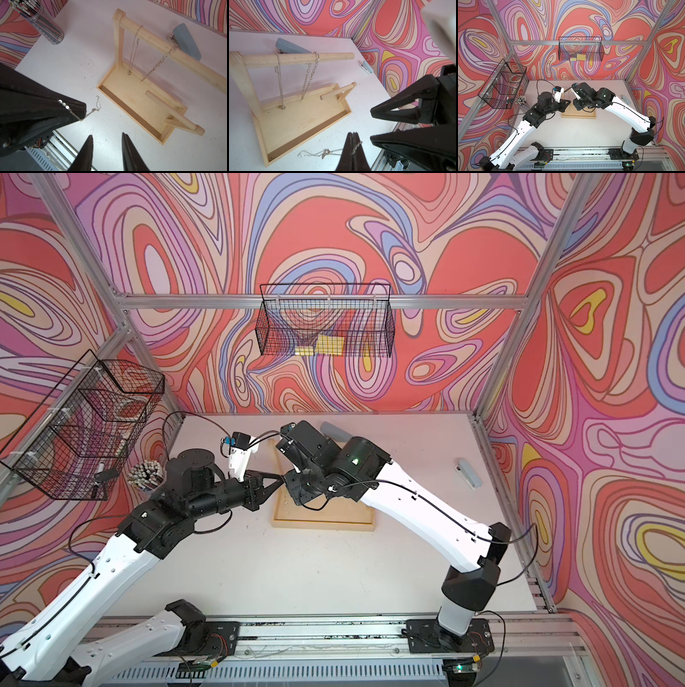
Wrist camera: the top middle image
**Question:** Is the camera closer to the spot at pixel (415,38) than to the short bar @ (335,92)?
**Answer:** nope

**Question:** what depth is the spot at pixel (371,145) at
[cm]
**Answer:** 43.6 centimetres

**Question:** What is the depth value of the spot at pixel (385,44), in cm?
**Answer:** 68.9 centimetres

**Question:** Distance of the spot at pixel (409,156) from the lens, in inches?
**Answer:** 3.6 inches

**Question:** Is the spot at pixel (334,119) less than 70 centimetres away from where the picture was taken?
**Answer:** yep

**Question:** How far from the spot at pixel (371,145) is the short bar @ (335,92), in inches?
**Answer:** 12.3 inches

